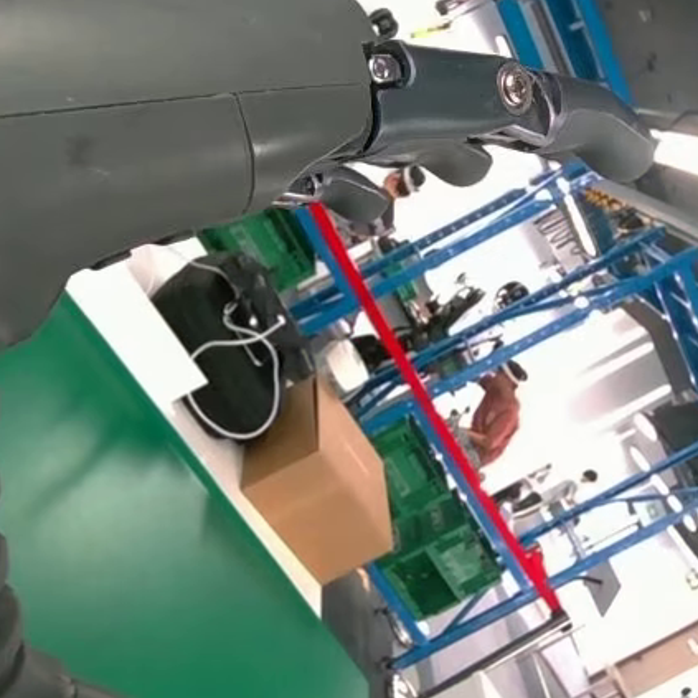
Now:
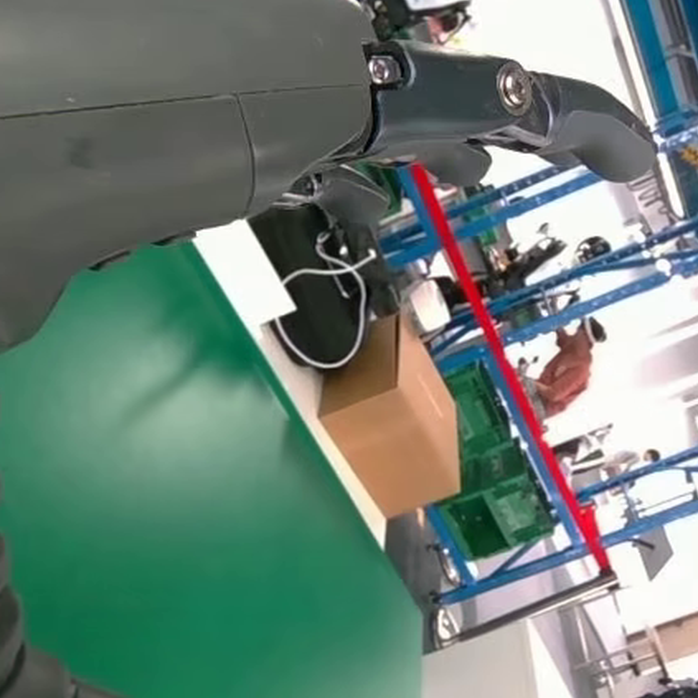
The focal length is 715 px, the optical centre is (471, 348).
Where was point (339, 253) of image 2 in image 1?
[247, 323]
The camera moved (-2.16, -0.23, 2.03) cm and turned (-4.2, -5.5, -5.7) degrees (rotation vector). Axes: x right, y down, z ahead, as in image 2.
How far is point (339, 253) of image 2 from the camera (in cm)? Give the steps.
Match in image 1: (247, 323)
Lens distortion: small
Corrected for the turn = (247, 323) rotated by (4.2, 5.5, 5.7) degrees = (325, 253)
Disparity in x = 325 - 339 = -14 px
Pixels from centre = 325 - 471 = -146 px
Depth = (focal length * move right - pixels from centre * move ahead) / disparity = (715 * (-2.16) - (-146) * 2.03) / (-14) = (-1544.4 - (-296.38)) / (-14) = -1248.02 / (-14) = 89.1 cm
